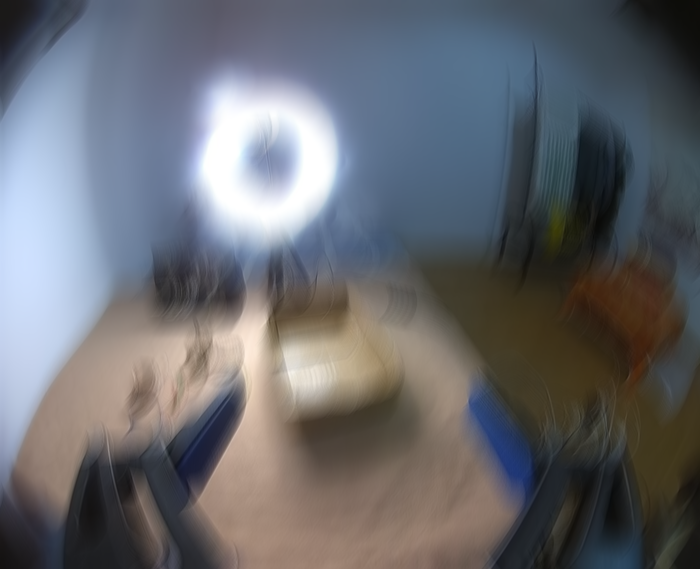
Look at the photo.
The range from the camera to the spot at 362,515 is 24.7 centimetres.
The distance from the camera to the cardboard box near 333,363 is 47.2 centimetres.
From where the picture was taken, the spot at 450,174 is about 176.3 centimetres away.
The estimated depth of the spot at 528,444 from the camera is 6.4 centimetres.
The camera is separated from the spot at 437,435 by 34.7 centimetres.
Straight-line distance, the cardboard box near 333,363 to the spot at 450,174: 185.2 centimetres.
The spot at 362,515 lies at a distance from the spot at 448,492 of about 11.3 centimetres.
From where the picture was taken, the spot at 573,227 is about 157.9 centimetres away.
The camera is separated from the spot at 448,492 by 26.8 centimetres.
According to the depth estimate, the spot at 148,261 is 86.8 centimetres from the camera.
